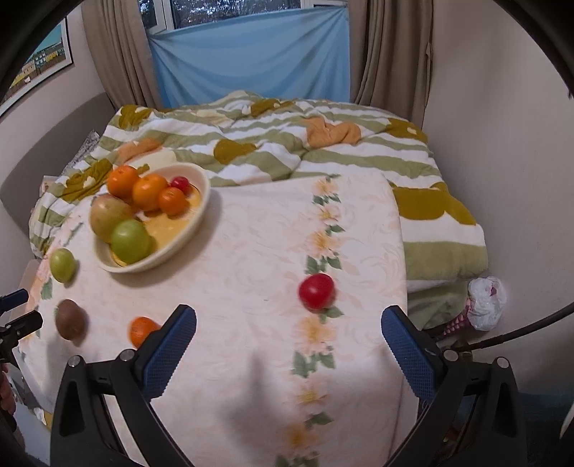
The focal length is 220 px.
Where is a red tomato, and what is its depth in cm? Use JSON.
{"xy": [316, 291], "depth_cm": 18.7}
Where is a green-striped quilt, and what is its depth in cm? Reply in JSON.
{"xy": [287, 143], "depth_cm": 63.8}
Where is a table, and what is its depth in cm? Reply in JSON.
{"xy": [251, 359], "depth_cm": 17.4}
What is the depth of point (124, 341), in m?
0.18
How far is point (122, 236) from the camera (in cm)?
20.5
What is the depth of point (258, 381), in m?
0.16
